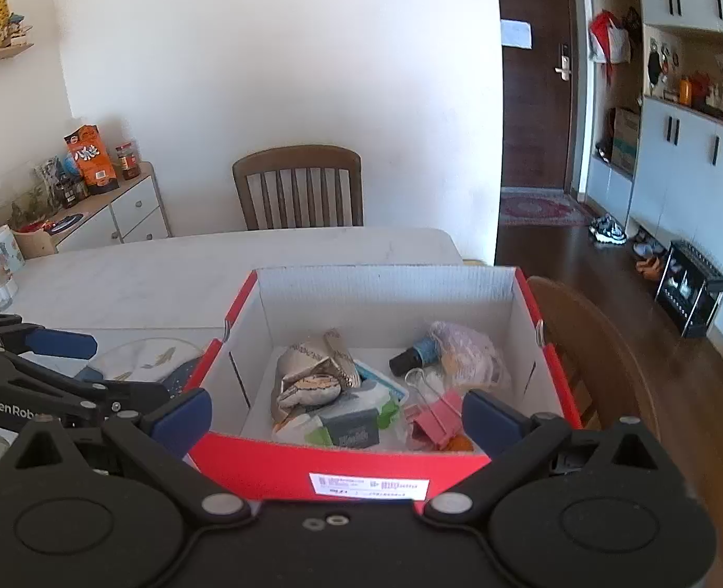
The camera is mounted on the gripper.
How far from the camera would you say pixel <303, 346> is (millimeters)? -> 361 millimeters
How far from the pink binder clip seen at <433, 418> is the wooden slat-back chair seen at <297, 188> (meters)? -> 1.091 meters
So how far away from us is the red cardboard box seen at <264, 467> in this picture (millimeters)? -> 226 millimeters
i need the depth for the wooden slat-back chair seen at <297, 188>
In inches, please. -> 49.1 inches
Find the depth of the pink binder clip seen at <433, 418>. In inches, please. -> 11.4 inches
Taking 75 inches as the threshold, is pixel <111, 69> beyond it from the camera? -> No
